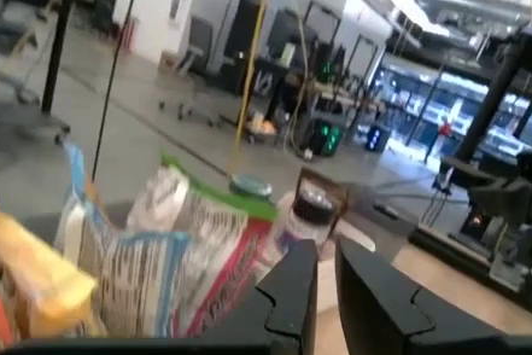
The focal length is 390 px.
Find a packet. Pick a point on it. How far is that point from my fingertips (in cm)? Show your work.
Where the fingertips would meet: pixel (322, 251), depth: about 11.0 cm
Packet: pixel (134, 259), depth: about 20.8 cm
Forward = object depth - fingertip depth = 20.8 - 11.0 = 9.8 cm
Right of the fingertips: about -9.1 cm
Down from the fingertips: about 2.1 cm
Distance = sqrt(forward^2 + right^2 + down^2) = sqrt(9.8^2 + (-9.1)^2 + 2.1^2) = 13.5 cm
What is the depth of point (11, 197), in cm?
193.1
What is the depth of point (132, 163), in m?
2.893
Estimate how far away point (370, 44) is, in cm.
517.9
